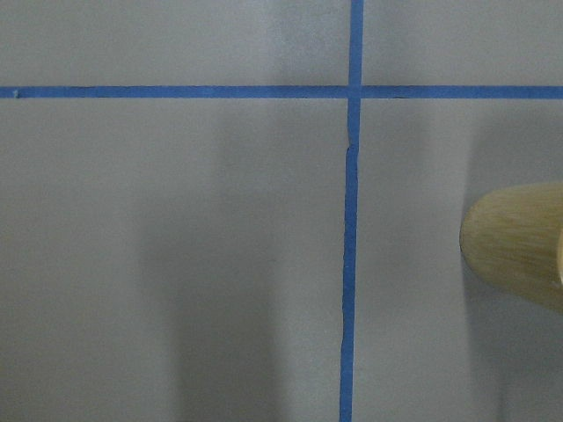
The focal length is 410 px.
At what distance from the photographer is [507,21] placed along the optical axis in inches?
12.56

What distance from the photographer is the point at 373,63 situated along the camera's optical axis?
1.073 ft

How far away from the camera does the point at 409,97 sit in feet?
1.069

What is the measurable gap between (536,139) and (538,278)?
15.2 centimetres

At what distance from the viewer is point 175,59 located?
33.8cm

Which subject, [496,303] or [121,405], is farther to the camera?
[121,405]

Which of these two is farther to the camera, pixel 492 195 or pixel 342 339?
pixel 342 339

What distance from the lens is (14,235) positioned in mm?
351

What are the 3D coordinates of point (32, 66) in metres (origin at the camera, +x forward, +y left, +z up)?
(0.347, 0.213, 0.123)

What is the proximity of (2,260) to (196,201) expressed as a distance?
0.589 feet

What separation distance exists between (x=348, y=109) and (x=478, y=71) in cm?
10.6

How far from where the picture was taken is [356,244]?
331 mm

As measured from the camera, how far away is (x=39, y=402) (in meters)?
0.353

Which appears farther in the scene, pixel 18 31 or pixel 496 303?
pixel 18 31

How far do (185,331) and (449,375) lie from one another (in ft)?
0.722

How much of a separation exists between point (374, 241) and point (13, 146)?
0.317m

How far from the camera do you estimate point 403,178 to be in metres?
0.327

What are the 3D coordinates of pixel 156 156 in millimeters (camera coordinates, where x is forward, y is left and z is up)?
(341, 106, 44)

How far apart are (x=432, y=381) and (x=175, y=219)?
0.249 m

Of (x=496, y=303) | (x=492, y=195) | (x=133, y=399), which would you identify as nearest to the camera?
(x=492, y=195)

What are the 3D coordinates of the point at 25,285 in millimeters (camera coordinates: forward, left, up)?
(351, 222, -66)

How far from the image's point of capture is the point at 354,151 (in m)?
0.330

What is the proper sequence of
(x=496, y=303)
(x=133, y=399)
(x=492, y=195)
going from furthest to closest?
1. (x=133, y=399)
2. (x=496, y=303)
3. (x=492, y=195)
